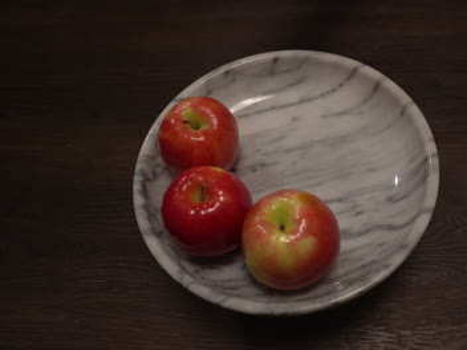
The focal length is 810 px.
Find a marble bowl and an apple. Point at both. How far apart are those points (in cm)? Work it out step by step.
Marble bowl: at (317, 157), depth ~ 73.7 cm
Apple: at (289, 239), depth ~ 61.7 cm
Offset across the image ~ 6.9 cm
Depth offset = 73.7 - 61.7 = 12.0 cm
Straight-line distance = sqrt(offset across the image**2 + depth offset**2) = sqrt(6.9**2 + 12.0**2) = 13.8 cm
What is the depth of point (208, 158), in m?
0.69
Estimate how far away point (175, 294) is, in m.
0.70
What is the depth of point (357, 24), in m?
0.88
